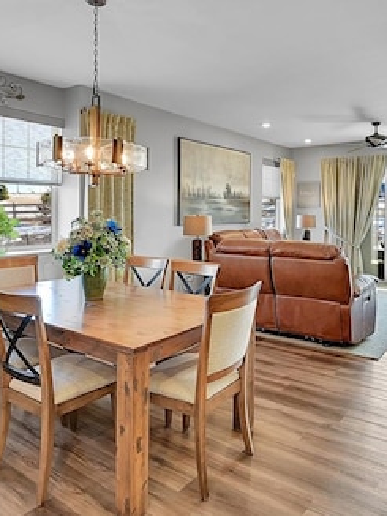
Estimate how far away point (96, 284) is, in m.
2.564
